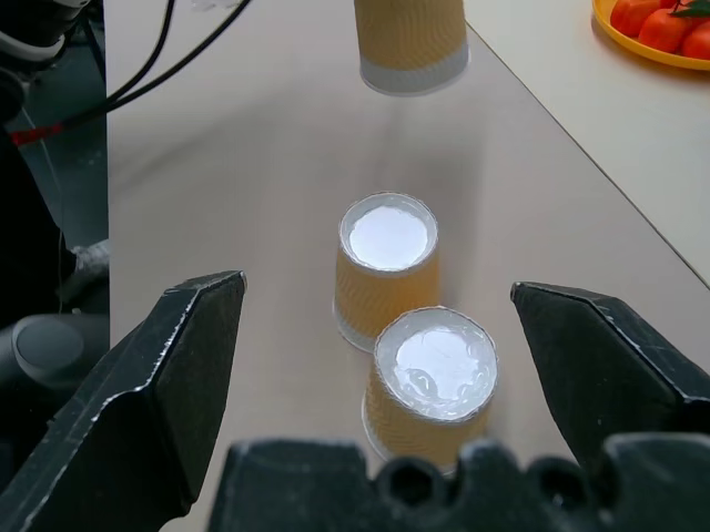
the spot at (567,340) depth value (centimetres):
8.0
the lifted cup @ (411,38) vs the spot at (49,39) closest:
lifted cup @ (411,38)
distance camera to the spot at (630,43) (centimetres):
42.6
